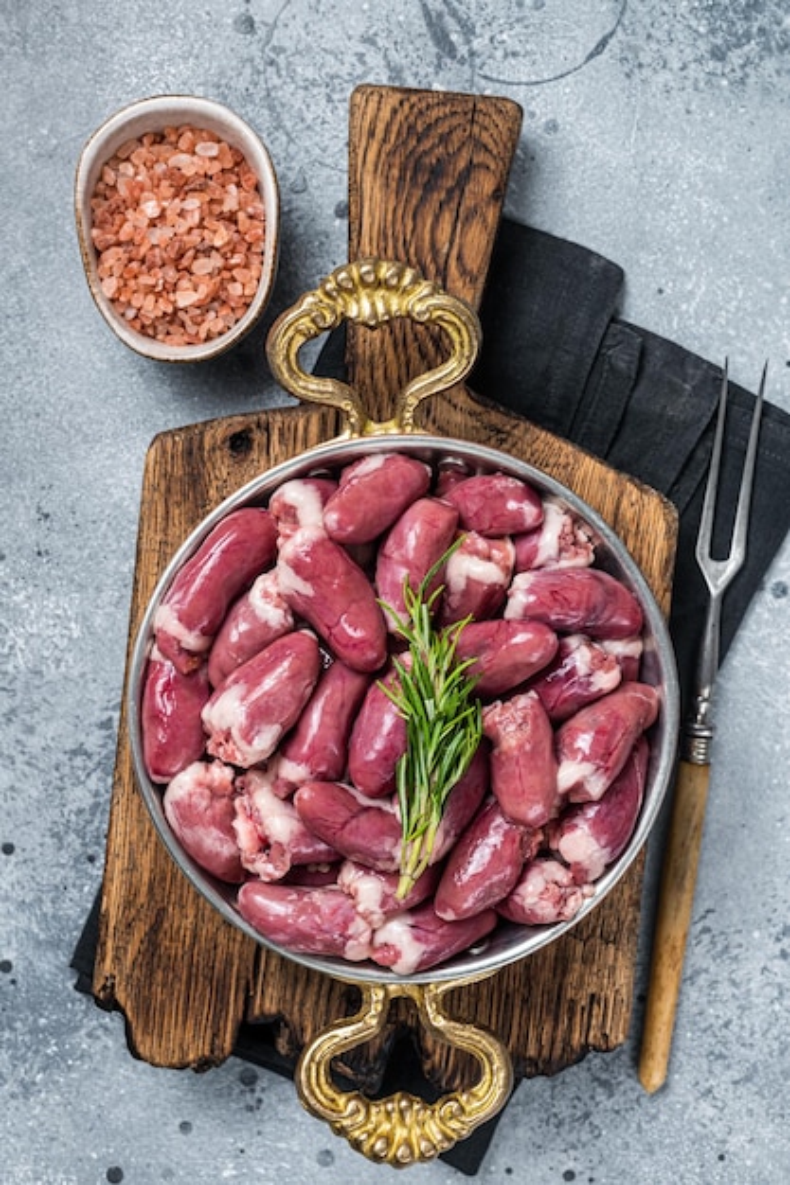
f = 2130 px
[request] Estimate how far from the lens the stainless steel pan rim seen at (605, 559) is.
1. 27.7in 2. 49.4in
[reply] 1
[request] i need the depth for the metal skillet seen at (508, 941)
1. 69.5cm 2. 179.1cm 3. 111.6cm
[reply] 1
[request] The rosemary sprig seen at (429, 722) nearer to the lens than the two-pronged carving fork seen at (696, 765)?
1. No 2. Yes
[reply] 2
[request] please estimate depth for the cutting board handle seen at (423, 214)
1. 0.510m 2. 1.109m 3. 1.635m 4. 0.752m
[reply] 4
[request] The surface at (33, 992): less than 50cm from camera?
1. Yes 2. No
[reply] 2
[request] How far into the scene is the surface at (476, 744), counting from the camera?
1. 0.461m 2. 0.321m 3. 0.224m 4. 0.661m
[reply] 4
